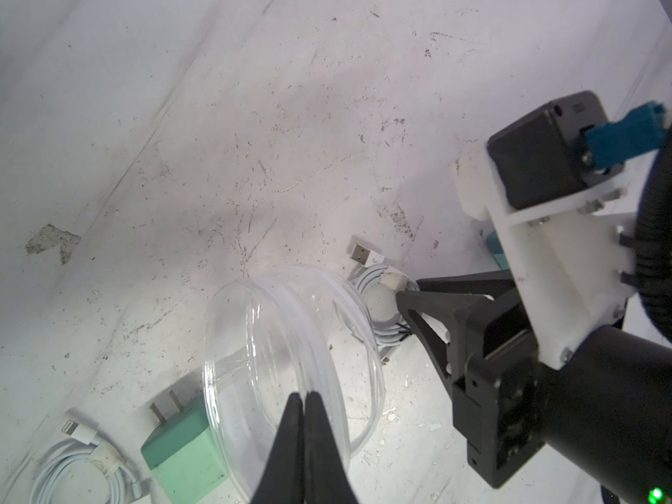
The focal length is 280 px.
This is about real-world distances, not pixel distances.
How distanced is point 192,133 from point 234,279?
10.9cm

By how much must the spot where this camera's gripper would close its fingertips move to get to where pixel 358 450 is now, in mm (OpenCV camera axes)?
(25, 81, 109)

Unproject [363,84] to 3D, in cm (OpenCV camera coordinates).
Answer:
(2.2, -13.1, 23.8)

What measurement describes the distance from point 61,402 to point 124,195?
5.45 inches

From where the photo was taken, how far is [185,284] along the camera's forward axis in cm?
19.7

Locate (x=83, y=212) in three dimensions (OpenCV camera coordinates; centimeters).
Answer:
(-18.0, -2.7, 18.4)

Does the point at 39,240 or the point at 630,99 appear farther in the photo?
the point at 630,99

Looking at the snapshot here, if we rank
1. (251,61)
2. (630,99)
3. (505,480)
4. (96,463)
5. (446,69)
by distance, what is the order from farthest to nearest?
(630,99) > (446,69) > (251,61) > (96,463) > (505,480)

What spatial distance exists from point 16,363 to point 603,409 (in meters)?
0.32

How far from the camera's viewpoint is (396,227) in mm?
236

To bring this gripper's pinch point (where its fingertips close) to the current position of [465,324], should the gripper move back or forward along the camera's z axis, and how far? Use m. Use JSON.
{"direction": "forward", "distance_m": 0.049}

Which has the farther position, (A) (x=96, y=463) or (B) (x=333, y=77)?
(B) (x=333, y=77)

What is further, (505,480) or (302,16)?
(302,16)

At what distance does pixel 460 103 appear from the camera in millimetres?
257

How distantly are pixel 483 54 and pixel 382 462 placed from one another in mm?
331

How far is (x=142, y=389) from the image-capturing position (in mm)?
186

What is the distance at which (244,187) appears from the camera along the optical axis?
0.21 metres

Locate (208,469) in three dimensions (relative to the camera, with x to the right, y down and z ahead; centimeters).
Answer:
(-7.9, 12.6, 16.9)

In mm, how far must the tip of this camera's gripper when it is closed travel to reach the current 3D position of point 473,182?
109

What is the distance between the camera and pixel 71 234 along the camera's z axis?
18.1 cm

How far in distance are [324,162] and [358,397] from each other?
17.2 centimetres

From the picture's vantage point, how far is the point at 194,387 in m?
0.19

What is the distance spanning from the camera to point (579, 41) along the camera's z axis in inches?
11.36

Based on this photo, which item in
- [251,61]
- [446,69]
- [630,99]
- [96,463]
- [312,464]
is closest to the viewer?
[312,464]

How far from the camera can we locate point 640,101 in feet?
0.98

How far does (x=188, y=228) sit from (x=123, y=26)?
0.15 m

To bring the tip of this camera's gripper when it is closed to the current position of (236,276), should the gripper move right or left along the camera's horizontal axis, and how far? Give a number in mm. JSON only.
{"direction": "left", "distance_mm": 65}
